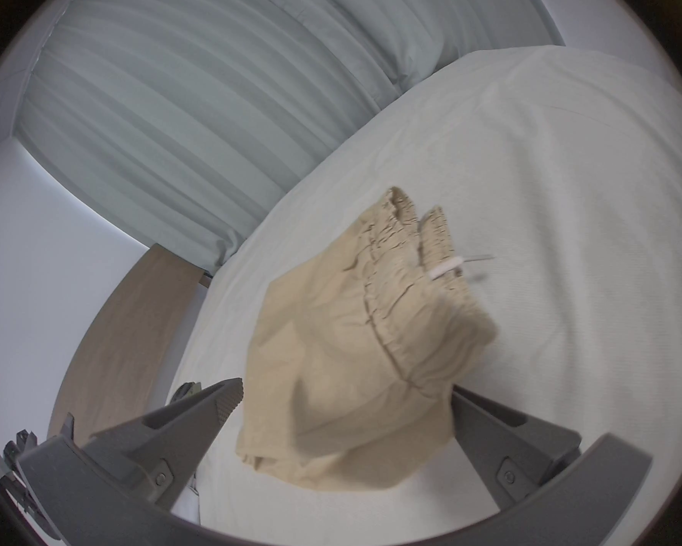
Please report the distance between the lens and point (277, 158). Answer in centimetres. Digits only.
84.4
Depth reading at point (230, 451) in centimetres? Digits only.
19.4
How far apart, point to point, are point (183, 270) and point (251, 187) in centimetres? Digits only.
68.1
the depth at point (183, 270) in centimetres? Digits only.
103.3
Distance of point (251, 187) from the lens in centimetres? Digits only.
91.4
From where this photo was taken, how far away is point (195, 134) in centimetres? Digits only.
68.1
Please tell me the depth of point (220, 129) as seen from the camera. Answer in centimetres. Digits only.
71.1
